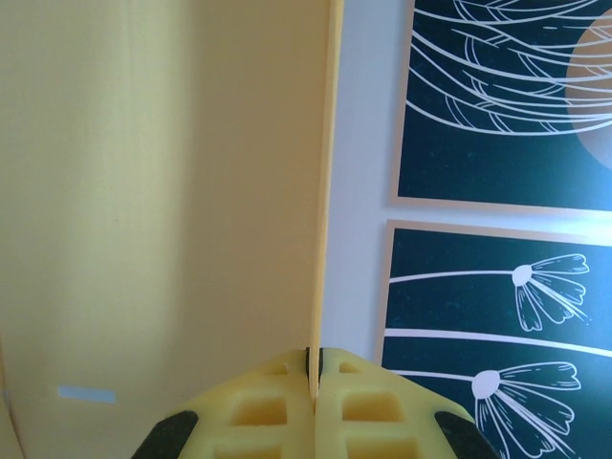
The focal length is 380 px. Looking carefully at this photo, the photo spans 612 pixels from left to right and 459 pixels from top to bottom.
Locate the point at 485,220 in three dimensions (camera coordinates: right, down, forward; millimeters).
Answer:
(235, -17, 491)

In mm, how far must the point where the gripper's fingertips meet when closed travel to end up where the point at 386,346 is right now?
454

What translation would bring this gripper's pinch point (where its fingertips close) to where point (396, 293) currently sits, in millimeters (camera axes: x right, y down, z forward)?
(122, 47, 422)

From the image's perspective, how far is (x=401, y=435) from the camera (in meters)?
0.057

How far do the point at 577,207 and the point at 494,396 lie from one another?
261 mm

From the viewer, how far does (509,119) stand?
487 mm

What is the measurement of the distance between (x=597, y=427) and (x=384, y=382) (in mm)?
555

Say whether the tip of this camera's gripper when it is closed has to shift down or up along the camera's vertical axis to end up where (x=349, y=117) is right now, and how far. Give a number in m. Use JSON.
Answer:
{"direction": "up", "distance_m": 0.198}

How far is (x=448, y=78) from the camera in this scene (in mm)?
504

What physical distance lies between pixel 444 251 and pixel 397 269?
2.58 inches

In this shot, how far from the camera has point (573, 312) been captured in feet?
1.530

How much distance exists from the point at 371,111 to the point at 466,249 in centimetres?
22.7

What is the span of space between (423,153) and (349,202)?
11.9 cm

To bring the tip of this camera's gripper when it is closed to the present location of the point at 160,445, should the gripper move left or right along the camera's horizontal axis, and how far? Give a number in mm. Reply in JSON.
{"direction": "left", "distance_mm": 24}

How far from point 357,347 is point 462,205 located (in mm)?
240

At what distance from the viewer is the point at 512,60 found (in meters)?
0.487

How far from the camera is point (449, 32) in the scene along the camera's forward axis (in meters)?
0.505

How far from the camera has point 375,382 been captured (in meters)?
0.074

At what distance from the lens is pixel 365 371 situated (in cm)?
7.9

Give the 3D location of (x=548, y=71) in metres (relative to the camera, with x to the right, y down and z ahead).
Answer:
(0.310, -0.207, 0.477)

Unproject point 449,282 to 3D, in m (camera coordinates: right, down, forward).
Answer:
(0.191, 0.065, 0.500)

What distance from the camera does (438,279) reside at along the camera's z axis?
0.503 m
